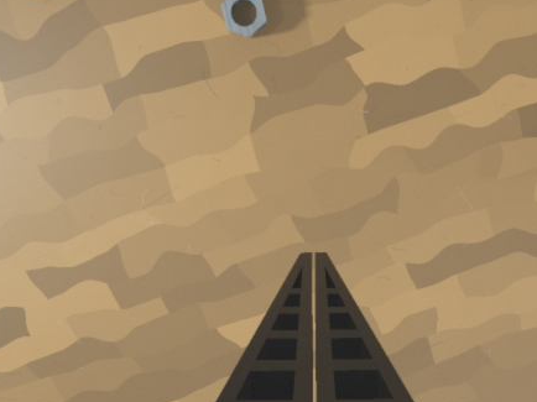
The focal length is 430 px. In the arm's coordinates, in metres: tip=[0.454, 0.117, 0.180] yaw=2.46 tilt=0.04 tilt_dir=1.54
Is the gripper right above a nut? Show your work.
Nut: pixel (234, 3)
Going straight down, the gripper lands at: (307, 177)
Offset right in the picture: about -0.034 m
Offset up in the picture: about 0.087 m
Picture right, in the arm's axes = (cos(yaw), sin(yaw)) = (cos(2.46), sin(2.46)) = (-0.777, 0.630)
Picture up, in the arm's axes = (-sin(yaw), cos(yaw)) = (-0.630, -0.777)
Move = offset right * picture right + offset up * picture up = -0.034 * (-0.777, 0.630) + 0.087 * (-0.630, -0.777) = (-0.028, -0.089) m
Target = tip + move = (0.454, 0.117) + (-0.028, -0.089) = (0.426, 0.028) m
Distance to move = sqrt((-0.028)^2 + (-0.089)^2) = 0.093 m
Lined up (within 0.02 m)? 0.093 >= 0.02, so no
